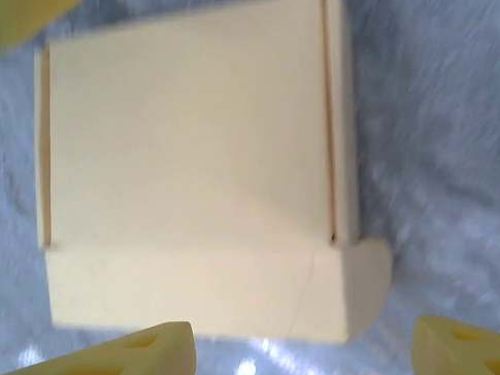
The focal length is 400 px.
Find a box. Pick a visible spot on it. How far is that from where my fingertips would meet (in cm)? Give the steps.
Where the fingertips would meet: at (302, 337), depth ≈ 9.3 cm
Box: at (189, 154), depth ≈ 17.3 cm
Forward = object depth - fingertip depth = 17.3 - 9.3 = 8.0 cm
Right of the fingertips ≈ -4.8 cm
Down from the fingertips ≈ -4.9 cm
Distance = sqrt(forward^2 + right^2 + down^2) = sqrt(8.0^2 + (-4.8)^2 + (-4.9)^2) = 10.5 cm
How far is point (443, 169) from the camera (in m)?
0.183
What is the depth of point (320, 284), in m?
0.156
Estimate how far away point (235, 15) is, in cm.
17.0
